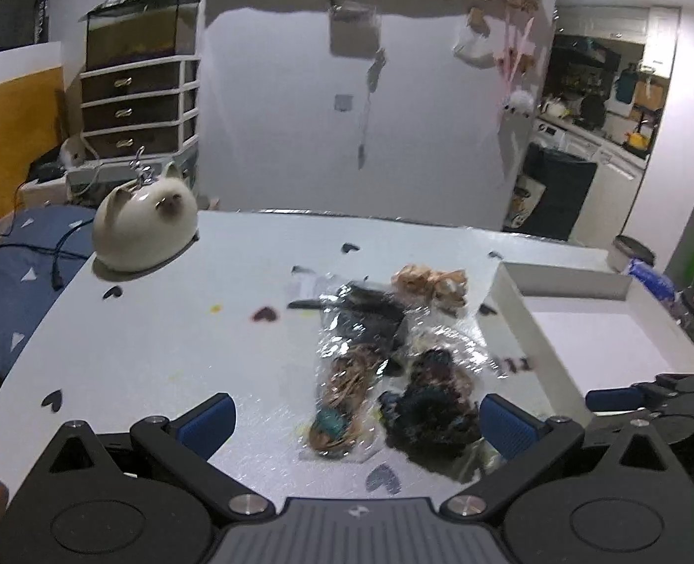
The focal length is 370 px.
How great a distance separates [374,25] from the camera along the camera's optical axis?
94.6cm

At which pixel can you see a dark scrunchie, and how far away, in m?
(427, 415), 0.285 m

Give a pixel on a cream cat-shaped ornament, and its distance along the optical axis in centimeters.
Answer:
(145, 221), 44.4 centimeters

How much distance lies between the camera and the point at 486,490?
6.0 cm

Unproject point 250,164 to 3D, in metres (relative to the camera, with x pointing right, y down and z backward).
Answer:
(-0.331, -0.405, -1.199)

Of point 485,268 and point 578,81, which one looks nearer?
point 485,268

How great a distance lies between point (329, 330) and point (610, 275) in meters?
0.50

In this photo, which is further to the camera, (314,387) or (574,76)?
(574,76)

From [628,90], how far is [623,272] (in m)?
2.64

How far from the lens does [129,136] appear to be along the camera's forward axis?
2.843 ft

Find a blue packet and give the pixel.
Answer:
[653, 284]

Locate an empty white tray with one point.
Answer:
(601, 340)

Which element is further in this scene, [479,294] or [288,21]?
[288,21]

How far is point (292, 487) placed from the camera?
0.26 metres

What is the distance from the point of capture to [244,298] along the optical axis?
45.0 cm

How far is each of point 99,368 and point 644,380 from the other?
695mm

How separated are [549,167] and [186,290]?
4.554 feet

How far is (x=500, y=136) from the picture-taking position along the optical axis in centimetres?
116.4

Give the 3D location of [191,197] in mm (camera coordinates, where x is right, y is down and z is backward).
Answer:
(-240, -133, -528)

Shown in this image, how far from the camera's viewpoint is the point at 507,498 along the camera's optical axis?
0.188ft

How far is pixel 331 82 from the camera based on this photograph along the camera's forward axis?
3.464ft

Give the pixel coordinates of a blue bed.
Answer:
(6, 290)
